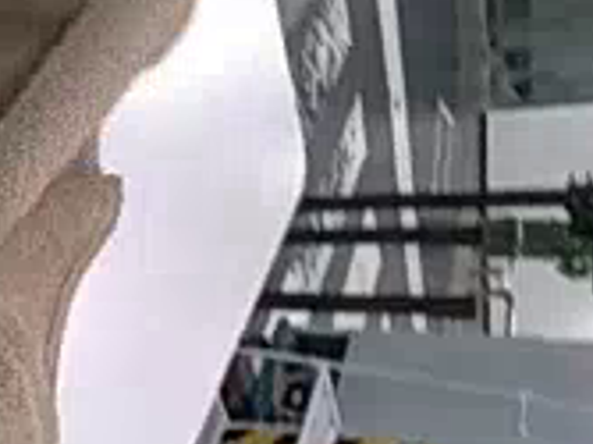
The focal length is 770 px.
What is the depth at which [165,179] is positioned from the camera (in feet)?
1.935

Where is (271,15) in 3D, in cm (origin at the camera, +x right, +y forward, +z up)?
(-3.0, 81.2, 20.8)

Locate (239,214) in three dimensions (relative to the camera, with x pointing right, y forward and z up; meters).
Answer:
(-0.056, 0.733, 0.006)

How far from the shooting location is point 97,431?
0.486 meters

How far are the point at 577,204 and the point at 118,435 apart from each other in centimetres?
174.8

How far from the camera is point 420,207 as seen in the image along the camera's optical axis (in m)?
2.286

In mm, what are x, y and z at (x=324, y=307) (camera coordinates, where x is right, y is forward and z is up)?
(76, 2368, -261)

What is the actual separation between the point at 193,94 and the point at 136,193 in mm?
132

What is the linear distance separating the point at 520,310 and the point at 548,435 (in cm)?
753.2

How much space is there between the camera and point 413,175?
6766mm

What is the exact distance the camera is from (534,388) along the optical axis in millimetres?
2600

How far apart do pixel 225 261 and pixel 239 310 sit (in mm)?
56

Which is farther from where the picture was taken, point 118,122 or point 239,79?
point 239,79

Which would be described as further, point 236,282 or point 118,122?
point 236,282

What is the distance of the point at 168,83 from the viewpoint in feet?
1.979

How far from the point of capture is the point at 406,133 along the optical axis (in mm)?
6393

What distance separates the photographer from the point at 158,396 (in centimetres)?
57.0

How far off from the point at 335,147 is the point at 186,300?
3723 mm

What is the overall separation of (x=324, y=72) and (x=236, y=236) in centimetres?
348.7

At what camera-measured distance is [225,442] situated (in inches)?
99.85
